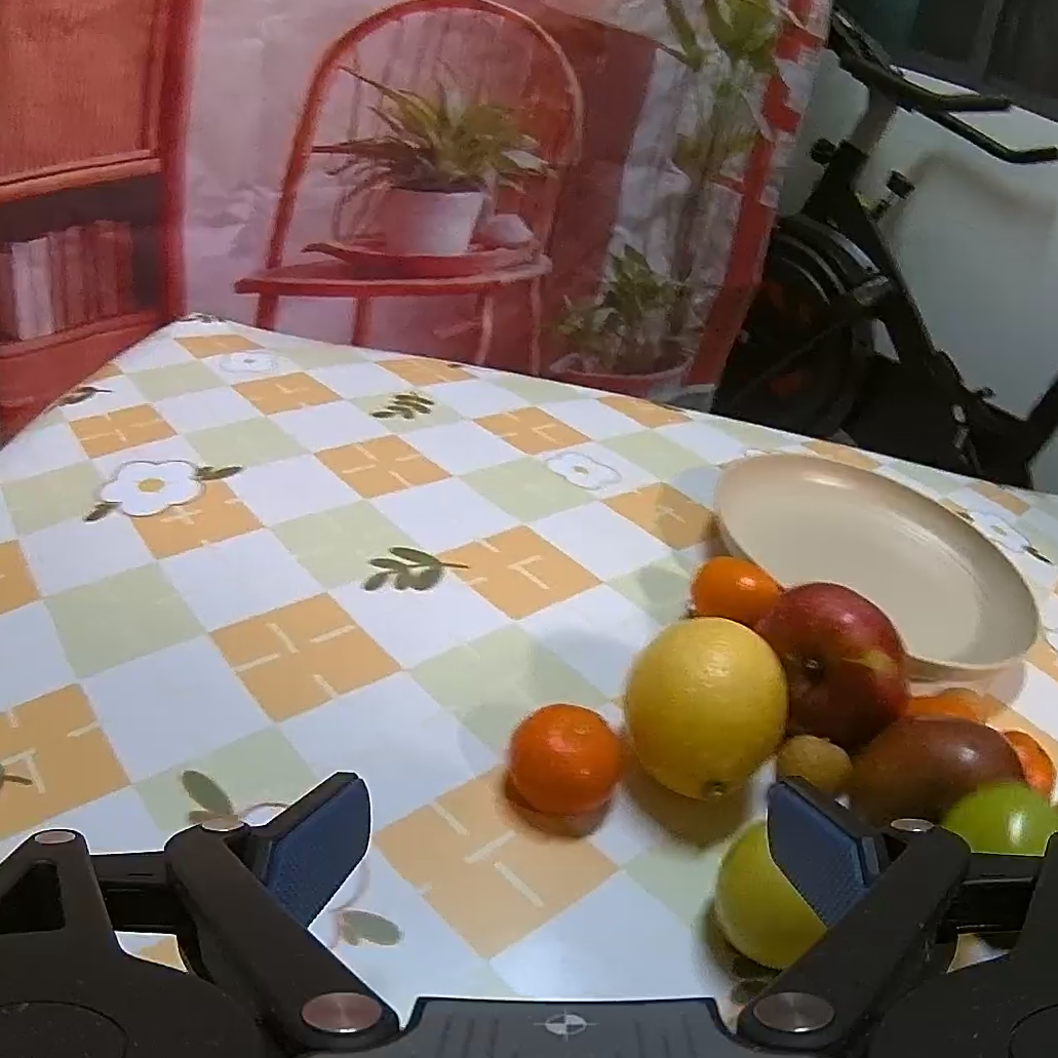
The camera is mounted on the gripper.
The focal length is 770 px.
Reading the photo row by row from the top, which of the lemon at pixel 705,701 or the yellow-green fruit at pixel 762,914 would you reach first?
the lemon
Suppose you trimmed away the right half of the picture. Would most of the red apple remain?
no
